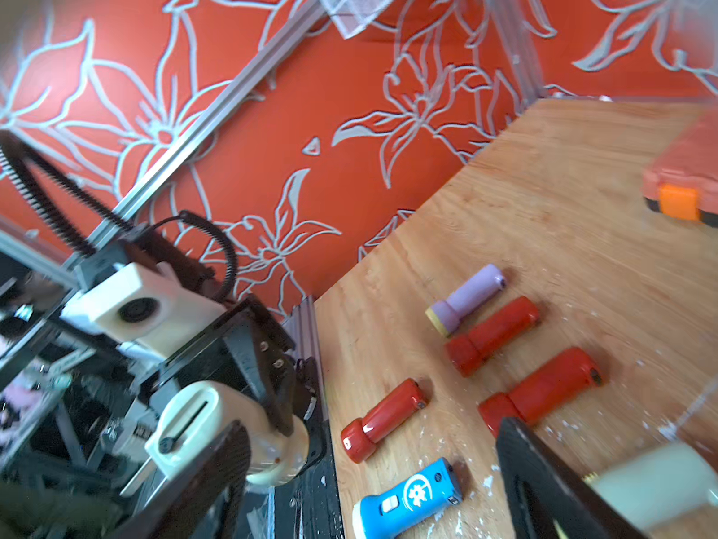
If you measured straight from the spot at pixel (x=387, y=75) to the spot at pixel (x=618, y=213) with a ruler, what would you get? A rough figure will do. 51 cm
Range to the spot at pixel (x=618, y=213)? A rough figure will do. 39 cm
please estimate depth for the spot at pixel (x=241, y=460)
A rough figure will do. 10 cm
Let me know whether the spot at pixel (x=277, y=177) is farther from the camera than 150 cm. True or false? false
